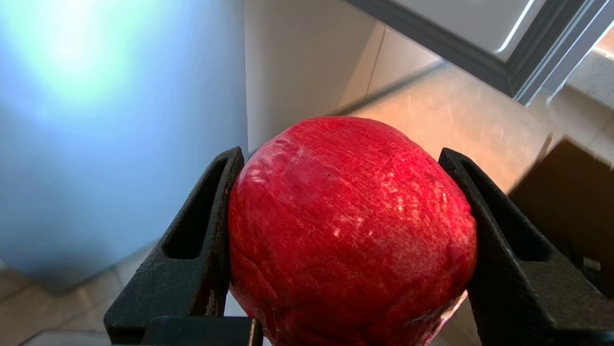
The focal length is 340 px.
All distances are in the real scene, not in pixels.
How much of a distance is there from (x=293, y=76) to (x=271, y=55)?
0.452 ft

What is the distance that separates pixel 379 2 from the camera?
0.40 m

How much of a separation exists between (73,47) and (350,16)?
75.3 centimetres

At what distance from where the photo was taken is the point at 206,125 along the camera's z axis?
32.87 inches

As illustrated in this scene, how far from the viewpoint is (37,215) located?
700 millimetres

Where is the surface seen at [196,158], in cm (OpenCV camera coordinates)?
(-29.2, -3.8, 89.2)

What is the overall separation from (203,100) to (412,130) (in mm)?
966

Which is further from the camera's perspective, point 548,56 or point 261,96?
point 261,96

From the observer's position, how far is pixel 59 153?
641mm

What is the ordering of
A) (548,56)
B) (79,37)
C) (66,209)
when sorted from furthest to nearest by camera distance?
(66,209) > (79,37) > (548,56)

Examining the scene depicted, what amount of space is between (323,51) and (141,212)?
2.305ft

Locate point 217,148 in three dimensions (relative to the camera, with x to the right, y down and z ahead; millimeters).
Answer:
(-240, -67, 901)

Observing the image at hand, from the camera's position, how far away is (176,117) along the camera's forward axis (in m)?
0.76

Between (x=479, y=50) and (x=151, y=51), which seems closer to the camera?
(x=479, y=50)

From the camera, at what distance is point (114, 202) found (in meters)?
0.81

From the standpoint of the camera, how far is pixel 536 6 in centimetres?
27.7

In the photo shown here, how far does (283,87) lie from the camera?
3.417ft
